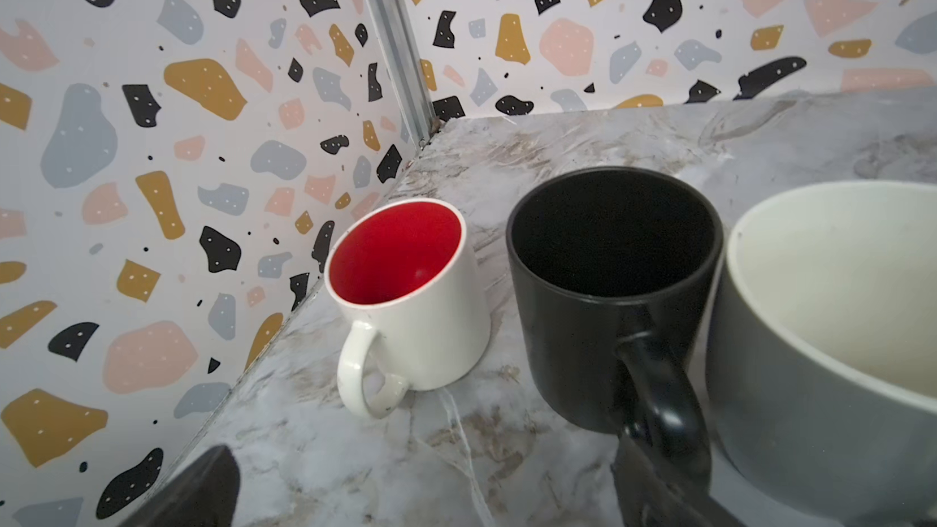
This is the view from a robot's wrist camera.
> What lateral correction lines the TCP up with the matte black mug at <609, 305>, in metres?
right 0.062 m
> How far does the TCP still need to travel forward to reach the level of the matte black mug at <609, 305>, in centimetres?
4.5 cm
